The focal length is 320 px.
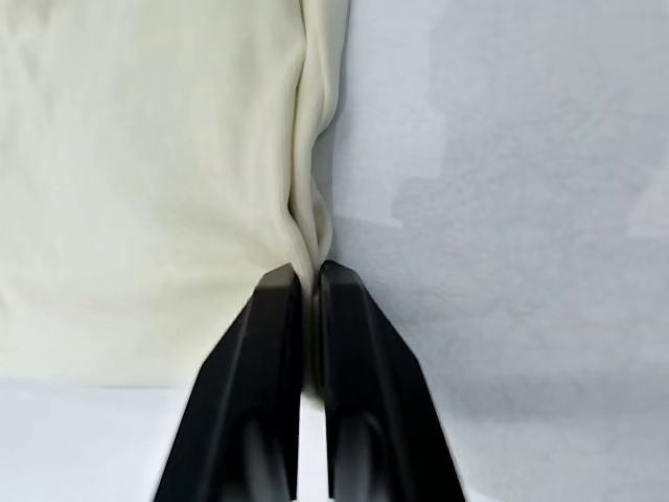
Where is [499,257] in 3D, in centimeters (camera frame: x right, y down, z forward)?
(4.2, -0.2, 8.1)

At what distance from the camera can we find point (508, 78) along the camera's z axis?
0.079 meters

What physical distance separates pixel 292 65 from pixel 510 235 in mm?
78

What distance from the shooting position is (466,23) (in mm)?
81

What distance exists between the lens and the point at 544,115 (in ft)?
0.252

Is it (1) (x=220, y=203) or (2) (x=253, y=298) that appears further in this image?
(1) (x=220, y=203)

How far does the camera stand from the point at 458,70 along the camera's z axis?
83 millimetres

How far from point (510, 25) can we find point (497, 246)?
0.054m

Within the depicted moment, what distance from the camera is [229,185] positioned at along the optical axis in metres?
0.103

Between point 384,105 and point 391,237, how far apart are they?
0.124 feet

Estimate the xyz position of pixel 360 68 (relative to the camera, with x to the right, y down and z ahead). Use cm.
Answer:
(0.7, -5.6, 9.1)

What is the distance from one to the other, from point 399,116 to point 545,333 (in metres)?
0.068

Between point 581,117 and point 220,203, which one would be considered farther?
point 220,203

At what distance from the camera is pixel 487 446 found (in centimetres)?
8.2

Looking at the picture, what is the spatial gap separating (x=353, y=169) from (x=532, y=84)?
0.159ft

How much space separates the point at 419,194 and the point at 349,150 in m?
0.025

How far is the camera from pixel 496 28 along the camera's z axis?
0.259ft

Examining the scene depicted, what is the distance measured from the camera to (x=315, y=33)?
0.089 meters

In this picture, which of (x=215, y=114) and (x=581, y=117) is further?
(x=215, y=114)

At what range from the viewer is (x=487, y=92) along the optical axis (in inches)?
3.19

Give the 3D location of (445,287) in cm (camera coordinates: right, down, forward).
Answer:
(3.1, 0.6, 8.6)
